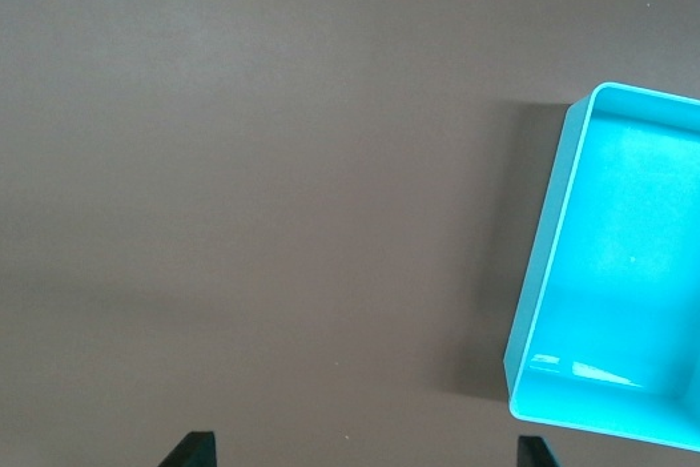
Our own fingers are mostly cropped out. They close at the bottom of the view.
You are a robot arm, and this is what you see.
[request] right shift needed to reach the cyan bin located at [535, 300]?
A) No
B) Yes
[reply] B
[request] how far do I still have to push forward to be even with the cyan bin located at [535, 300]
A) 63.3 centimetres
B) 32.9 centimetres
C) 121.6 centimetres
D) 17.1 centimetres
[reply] B
